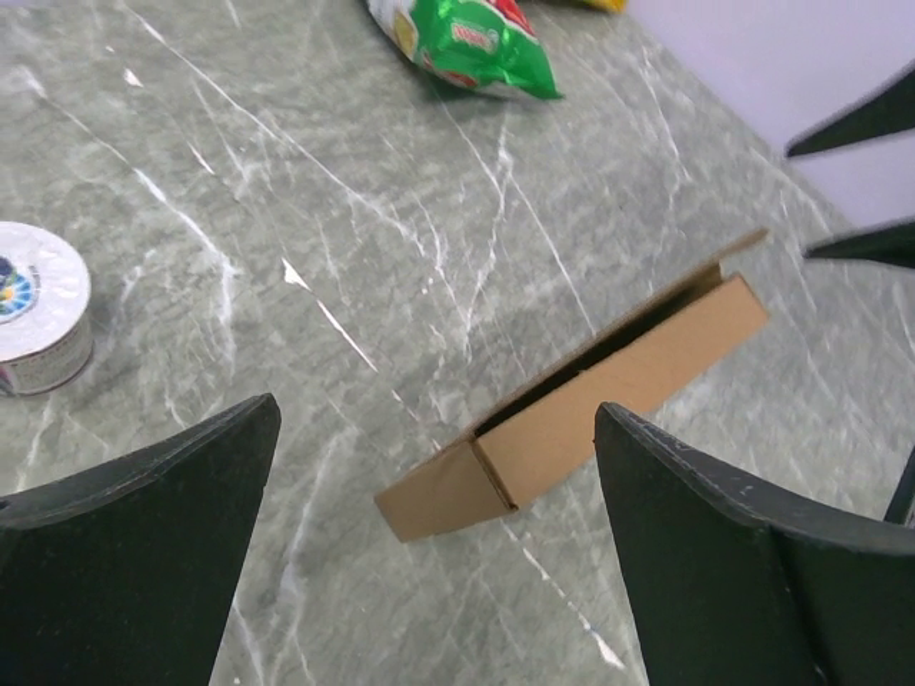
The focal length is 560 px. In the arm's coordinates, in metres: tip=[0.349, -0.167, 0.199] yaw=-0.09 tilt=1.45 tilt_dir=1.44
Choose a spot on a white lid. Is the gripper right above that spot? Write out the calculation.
White lid: pixel (43, 303)
Spot straight below the gripper: (337, 553)
Error right in the picture ≈ -0.150 m
Error up in the picture ≈ 0.080 m
Picture right, in the arm's axes = (cos(yaw), sin(yaw)) = (cos(-0.09), sin(-0.09)) = (0.996, -0.090)
Picture up, in the arm's axes = (-sin(yaw), cos(yaw)) = (0.090, 0.996)
Move = error right × picture right + error up × picture up = -0.150 × (0.996, -0.090) + 0.080 × (0.090, 0.996) = (-0.142, 0.093) m
Target = tip + move = (0.349, -0.167) + (-0.142, 0.093) = (0.207, -0.074) m
Length of the move = √((-0.142)² + 0.093²) = 0.170 m
Lined up (within 0.02 m)? 0.170 ≥ 0.02, so no
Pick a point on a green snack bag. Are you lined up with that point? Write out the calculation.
Green snack bag: pixel (478, 43)
Spot straight below the gripper: (337, 553)
Error right in the picture ≈ 0.050 m
Error up in the picture ≈ 0.368 m
Picture right, in the arm's axes = (cos(yaw), sin(yaw)) = (cos(-0.09), sin(-0.09)) = (0.996, -0.090)
Picture up, in the arm's axes = (-sin(yaw), cos(yaw)) = (0.090, 0.996)
Move = error right × picture right + error up × picture up = 0.050 × (0.996, -0.090) + 0.368 × (0.090, 0.996) = (0.083, 0.362) m
Target = tip + move = (0.349, -0.167) + (0.083, 0.362) = (0.432, 0.195) m
Length of the move = √(0.083² + 0.362²) = 0.371 m
Lined up (within 0.02 m)? 0.371 ≥ 0.02, so no
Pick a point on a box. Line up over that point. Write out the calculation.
Box: pixel (535, 436)
Spot straight below the gripper: (337, 553)
Error right in the picture ≈ 0.055 m
Error up in the picture ≈ 0.023 m
Picture right, in the arm's axes = (cos(yaw), sin(yaw)) = (cos(-0.09), sin(-0.09)) = (0.996, -0.090)
Picture up, in the arm's axes = (-sin(yaw), cos(yaw)) = (0.090, 0.996)
Move = error right × picture right + error up × picture up = 0.055 × (0.996, -0.090) + 0.023 × (0.090, 0.996) = (0.057, 0.018) m
Target = tip + move = (0.349, -0.167) + (0.057, 0.018) = (0.406, -0.149) m
Length of the move = √(0.057² + 0.018²) = 0.060 m
Lined up already (within 0.02 m)? 0.060 ≥ 0.02, so no
